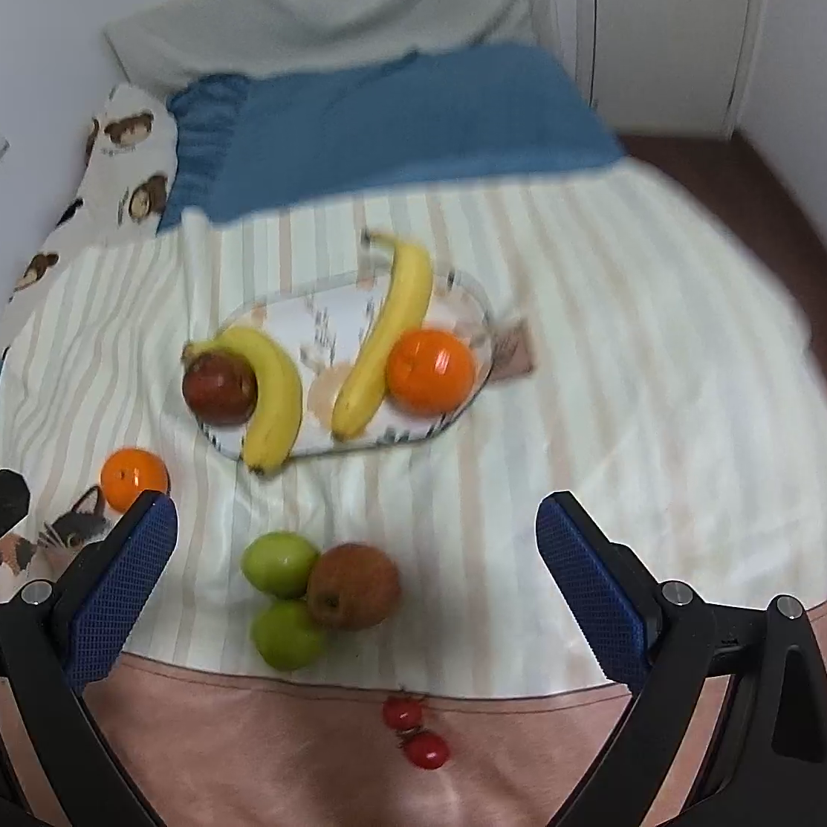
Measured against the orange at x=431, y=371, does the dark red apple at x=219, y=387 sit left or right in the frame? Left.
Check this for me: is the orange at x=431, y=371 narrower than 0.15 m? Yes.
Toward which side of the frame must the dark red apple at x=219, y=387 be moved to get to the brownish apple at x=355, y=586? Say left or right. Right.
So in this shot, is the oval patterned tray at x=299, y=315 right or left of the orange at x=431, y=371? Left.
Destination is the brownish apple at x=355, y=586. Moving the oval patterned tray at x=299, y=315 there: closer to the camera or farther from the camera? Closer.
